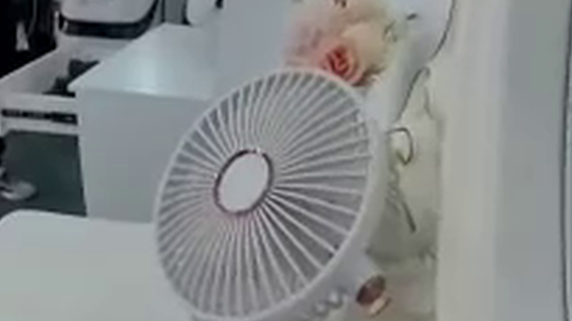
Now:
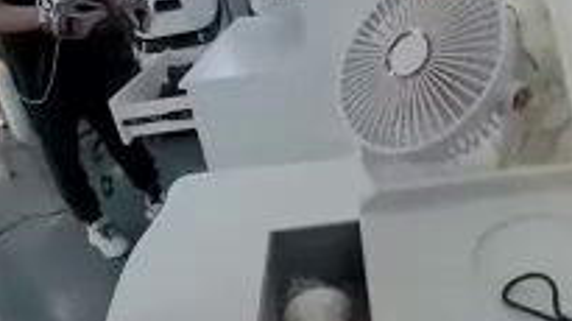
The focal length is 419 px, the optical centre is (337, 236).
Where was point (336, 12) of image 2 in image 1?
[252, 51]
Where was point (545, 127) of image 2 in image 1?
[407, 310]
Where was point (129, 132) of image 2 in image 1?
[6, 123]
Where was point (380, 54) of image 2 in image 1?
[211, 173]
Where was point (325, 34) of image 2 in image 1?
[235, 71]
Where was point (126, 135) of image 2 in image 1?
[2, 126]
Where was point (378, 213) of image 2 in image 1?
out of view
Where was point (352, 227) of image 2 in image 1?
out of view
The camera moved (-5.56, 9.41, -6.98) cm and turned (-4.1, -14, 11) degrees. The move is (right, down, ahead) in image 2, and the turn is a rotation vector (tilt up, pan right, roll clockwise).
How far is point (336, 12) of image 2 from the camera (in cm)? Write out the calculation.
Match in image 1: (252, 51)
Lens distortion: too large to triangulate
Depth by eye ≈ 100.7 cm
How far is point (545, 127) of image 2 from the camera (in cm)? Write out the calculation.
Match in image 1: (407, 310)
Lens distortion: too large to triangulate
Depth by eye ≈ 29.9 cm
